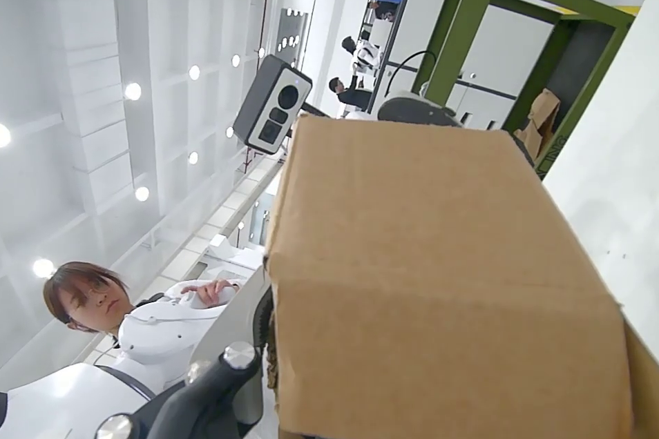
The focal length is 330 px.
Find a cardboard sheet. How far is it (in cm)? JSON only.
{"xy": [443, 315], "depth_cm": 6.6}
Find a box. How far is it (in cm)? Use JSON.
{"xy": [536, 133], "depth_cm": 74.5}
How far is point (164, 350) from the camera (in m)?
0.503
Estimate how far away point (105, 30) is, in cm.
355.4
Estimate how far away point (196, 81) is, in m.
4.941
